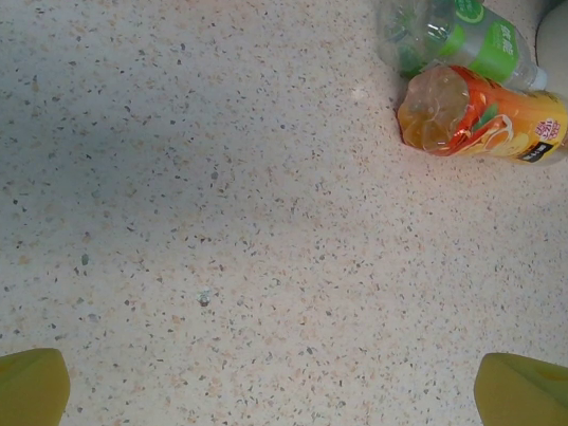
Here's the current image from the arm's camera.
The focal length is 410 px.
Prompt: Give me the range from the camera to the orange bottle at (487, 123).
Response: 28.9cm

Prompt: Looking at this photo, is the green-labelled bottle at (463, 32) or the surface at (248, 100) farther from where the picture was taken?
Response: The green-labelled bottle at (463, 32)

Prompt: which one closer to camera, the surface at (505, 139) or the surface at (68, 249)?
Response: The surface at (68, 249)

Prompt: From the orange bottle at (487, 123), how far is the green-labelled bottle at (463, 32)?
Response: 7.4cm

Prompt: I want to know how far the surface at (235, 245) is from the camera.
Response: 23.7cm

